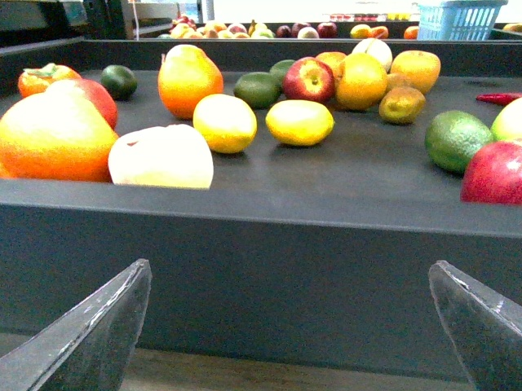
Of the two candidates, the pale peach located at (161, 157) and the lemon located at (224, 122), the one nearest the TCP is the pale peach.
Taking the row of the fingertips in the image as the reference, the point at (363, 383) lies below it.
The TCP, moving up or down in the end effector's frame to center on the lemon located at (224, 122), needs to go 0.034 m down.
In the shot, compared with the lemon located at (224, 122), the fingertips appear lower.
